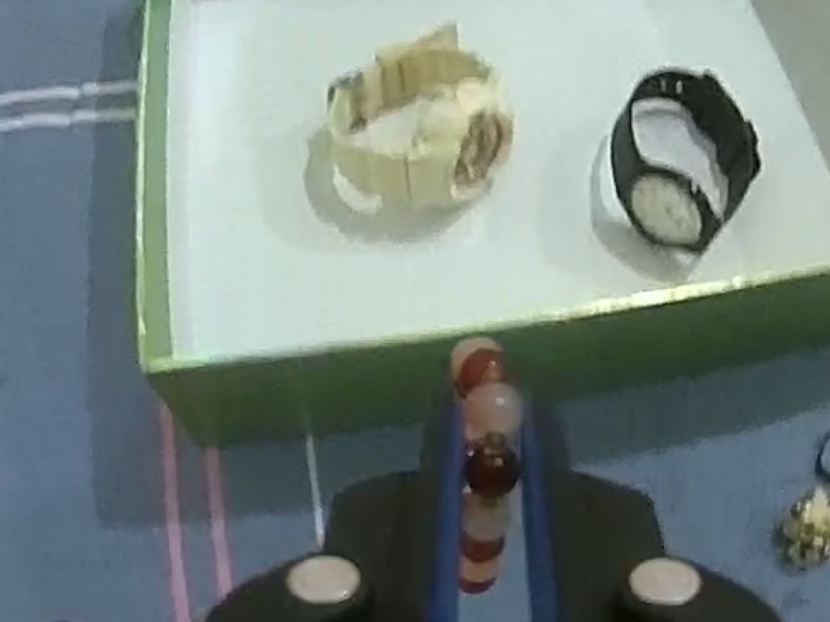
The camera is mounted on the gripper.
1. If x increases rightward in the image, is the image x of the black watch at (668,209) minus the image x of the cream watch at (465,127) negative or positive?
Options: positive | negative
positive
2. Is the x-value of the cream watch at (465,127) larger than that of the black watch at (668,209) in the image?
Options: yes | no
no
